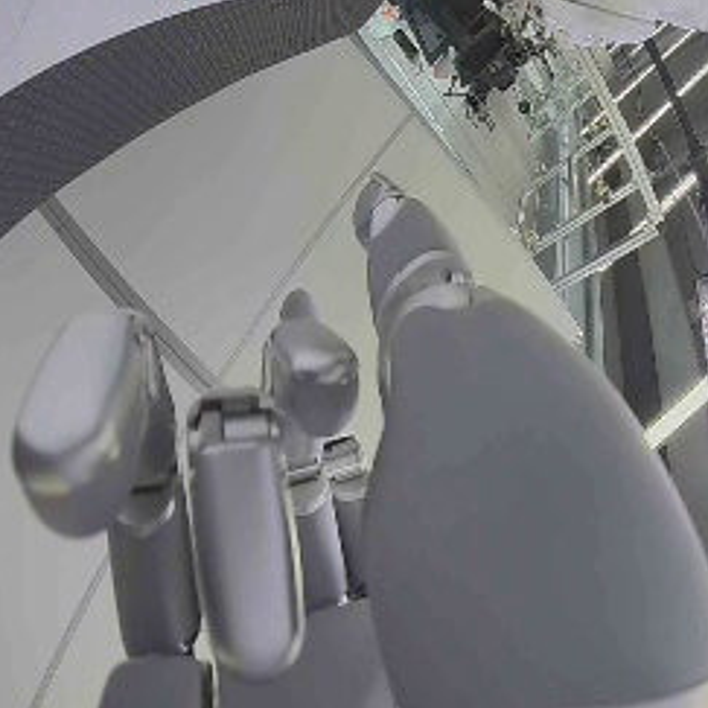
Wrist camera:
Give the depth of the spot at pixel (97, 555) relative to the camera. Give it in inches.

37.2in

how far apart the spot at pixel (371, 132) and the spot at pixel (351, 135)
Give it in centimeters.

7.6cm

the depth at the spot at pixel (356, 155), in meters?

1.193m

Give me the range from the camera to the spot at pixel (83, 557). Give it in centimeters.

92.1cm

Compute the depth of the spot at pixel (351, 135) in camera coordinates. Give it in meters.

1.180m

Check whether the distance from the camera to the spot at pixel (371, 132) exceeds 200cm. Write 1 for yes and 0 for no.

0

